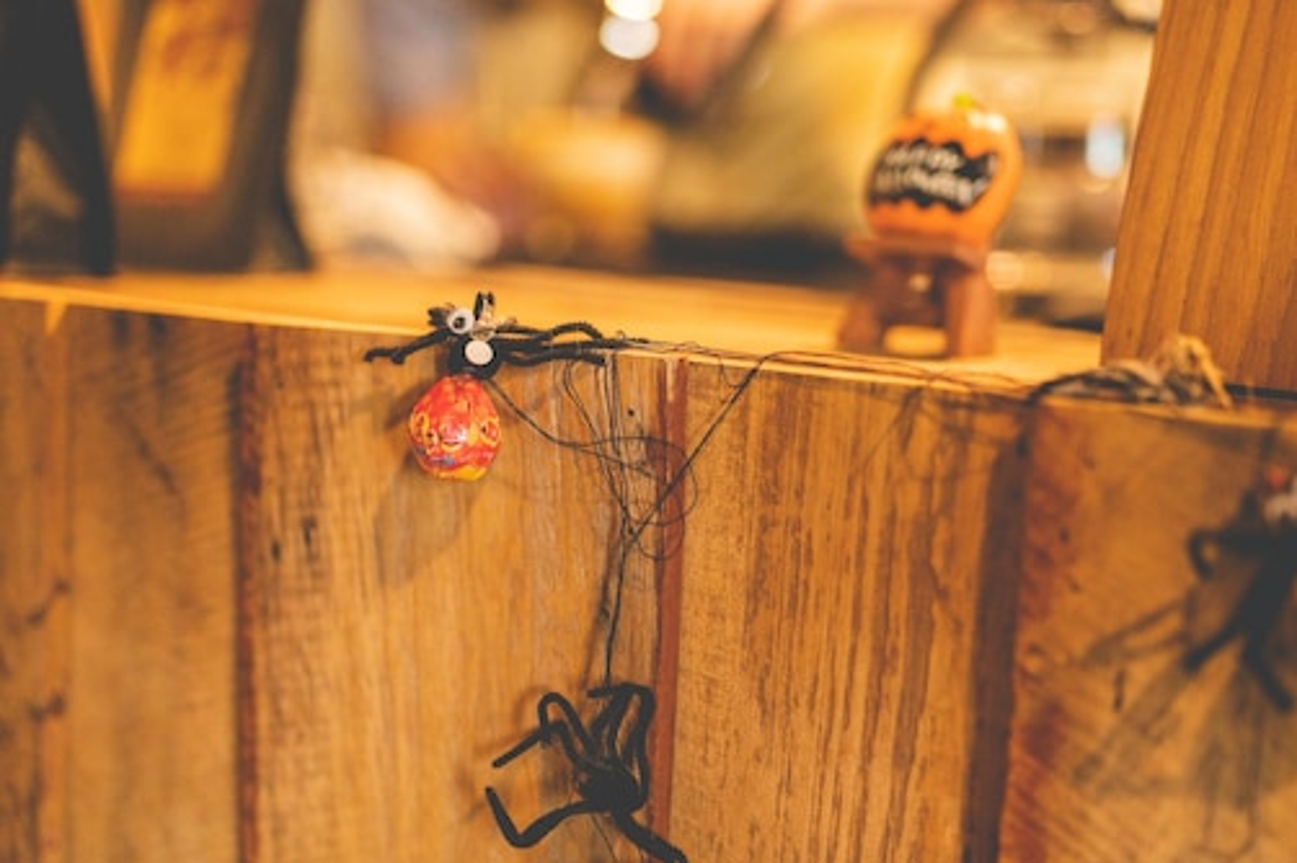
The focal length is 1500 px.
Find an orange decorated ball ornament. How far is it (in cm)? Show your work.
Pixel: (946, 174)
Opposite edges: (866, 220), (1016, 135)
Size in the image = sqrt((1016 - 866)**2 + (220 - 135)**2) = 172 px
Actual size ~ 5.0 cm
Distance = focal length * actual size / size in the image = 1500 * 5.0 / 172 = 43.6 cm
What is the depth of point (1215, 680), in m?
0.339
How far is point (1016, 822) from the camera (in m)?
0.360
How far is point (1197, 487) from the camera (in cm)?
33.4
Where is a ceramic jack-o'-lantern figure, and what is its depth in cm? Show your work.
Pixel: (933, 228)
Opposite edges: (879, 350), (970, 99)
Size in the image = sqrt((970 - 879)**2 + (350 - 99)**2) = 267 px
Actual size ~ 7.7 cm
Distance = focal length * actual size / size in the image = 1500 * 7.7 / 267 = 43.3 cm
